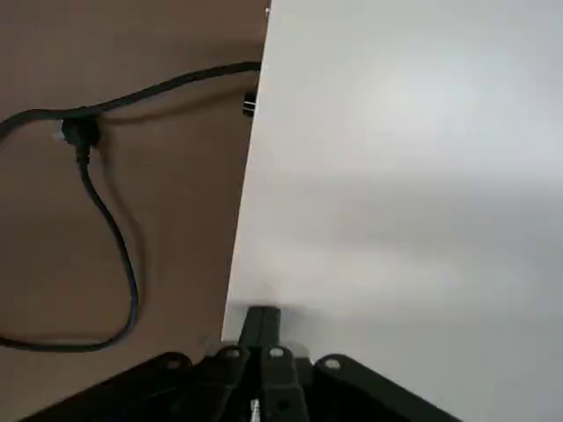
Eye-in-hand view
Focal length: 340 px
Q: Depth reading at the spot at pixel (419, 265) (m)? No need to be exact.
A: 0.15
Q: distance from camera to the spot at pixel (362, 18) (m)? No need to be exact.
A: 0.13
Q: How far back from the lens is the spot at pixel (413, 262) (m)? No need to be exact.
A: 0.15
Q: For this image, determine the depth of the spot at pixel (447, 32). [m] No need to be exact.
A: 0.13
Q: Along the viewing direction, how far away is the spot at pixel (362, 277) (m)? No need to be exact.
A: 0.15
